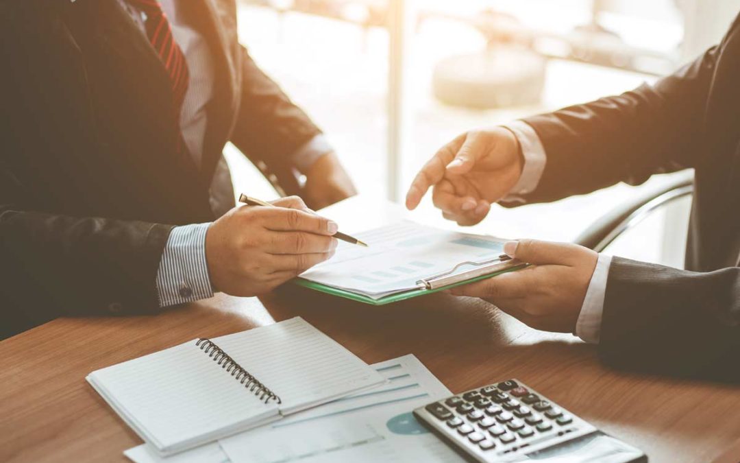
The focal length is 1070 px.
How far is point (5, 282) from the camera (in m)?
1.266
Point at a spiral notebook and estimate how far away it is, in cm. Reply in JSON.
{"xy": [229, 383], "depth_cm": 103.9}
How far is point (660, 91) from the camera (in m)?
1.597
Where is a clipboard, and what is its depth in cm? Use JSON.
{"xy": [427, 283], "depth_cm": 109.0}
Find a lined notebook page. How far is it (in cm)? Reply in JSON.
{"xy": [178, 396], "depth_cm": 102.3}
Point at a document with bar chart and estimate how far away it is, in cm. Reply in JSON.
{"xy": [406, 263], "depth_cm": 119.2}
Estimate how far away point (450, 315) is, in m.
1.198
